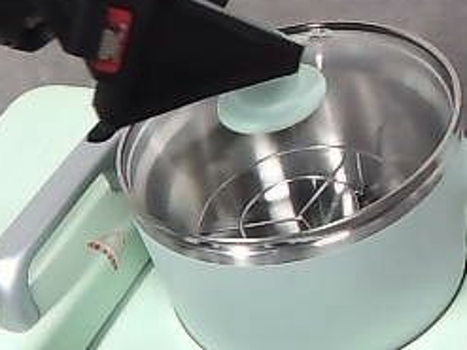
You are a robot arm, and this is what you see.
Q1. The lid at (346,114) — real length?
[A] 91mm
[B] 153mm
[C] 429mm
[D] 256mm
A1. [B] 153mm

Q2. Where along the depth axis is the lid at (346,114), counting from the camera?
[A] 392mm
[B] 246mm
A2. [A] 392mm

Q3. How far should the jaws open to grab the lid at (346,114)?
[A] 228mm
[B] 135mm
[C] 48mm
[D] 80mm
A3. [D] 80mm

